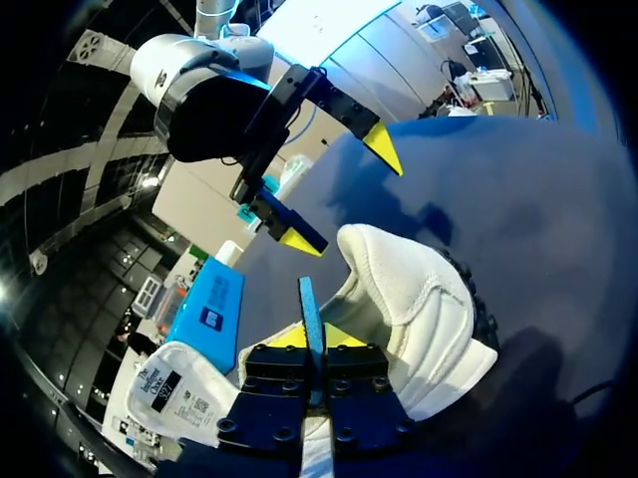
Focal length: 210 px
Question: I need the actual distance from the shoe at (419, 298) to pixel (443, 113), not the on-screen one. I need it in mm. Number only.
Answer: 2511

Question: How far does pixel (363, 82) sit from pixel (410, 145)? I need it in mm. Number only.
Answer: 1922

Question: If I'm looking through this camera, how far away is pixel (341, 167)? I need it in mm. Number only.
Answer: 555

